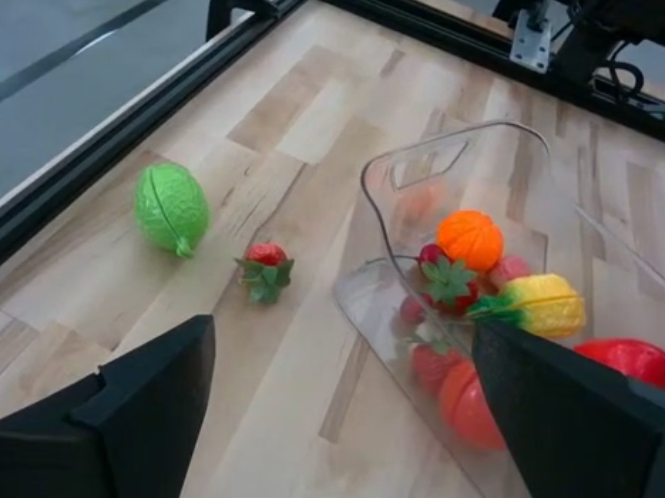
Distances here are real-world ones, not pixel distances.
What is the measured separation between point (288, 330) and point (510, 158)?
0.335 metres

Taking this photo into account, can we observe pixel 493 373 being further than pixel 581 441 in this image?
Yes

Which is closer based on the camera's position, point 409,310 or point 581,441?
point 581,441

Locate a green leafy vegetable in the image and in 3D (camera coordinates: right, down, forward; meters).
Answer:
(171, 208), at (-0.105, -0.026, 0.296)

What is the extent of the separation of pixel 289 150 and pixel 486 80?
12.81 inches

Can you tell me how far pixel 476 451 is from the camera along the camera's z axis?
291mm

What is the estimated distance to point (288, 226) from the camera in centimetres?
36.8

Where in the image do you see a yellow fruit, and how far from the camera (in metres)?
(540, 303), 0.322 metres

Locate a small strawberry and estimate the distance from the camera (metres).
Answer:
(265,272), 0.303 metres

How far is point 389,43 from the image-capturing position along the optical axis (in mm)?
607

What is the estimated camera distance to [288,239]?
359 mm

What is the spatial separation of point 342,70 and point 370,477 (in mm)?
437

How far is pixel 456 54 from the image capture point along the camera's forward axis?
632 millimetres

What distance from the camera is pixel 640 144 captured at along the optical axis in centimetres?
60.2

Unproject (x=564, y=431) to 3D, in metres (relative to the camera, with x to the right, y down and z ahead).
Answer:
(0.038, 0.030, 0.078)

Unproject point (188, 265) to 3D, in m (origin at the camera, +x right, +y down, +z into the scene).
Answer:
(-0.102, 0.012, 0.321)

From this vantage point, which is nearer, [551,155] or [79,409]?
[79,409]

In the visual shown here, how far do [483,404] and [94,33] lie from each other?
220.1 centimetres

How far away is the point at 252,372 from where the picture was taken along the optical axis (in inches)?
11.22

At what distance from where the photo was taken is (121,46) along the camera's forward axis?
187.9 centimetres
